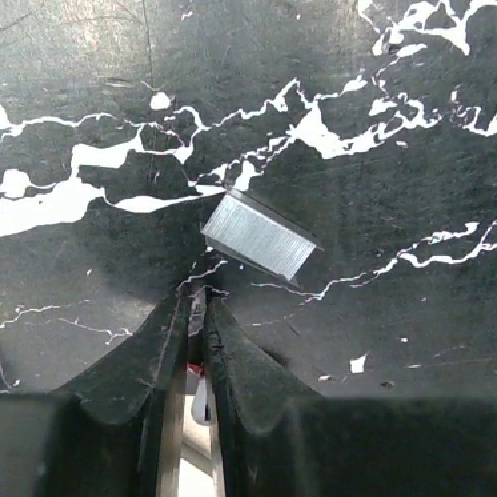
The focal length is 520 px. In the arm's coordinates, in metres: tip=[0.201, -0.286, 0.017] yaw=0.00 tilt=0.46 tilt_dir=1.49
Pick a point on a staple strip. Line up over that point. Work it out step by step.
Staple strip: at (259, 237)
Where the gripper would land: (194, 306)
Error right in the picture: about 0.017 m
Error up in the picture: about 0.023 m
Picture right, in the arm's axes = (cos(yaw), sin(yaw)) = (cos(0.00), sin(0.00)) = (1.000, 0.000)
Picture up, in the arm's axes = (-sin(yaw), cos(yaw)) = (0.000, 1.000)
Move = error right * picture right + error up * picture up = 0.017 * (1.000, 0.000) + 0.023 * (0.000, 1.000) = (0.017, 0.023) m
Goal = tip + move = (0.201, -0.286) + (0.017, 0.023) = (0.218, -0.263) m
Distance to move = sqrt(0.017^2 + 0.023^2) = 0.029 m
Lined up before the move (within 0.02 m)? 0.029 >= 0.02, so no
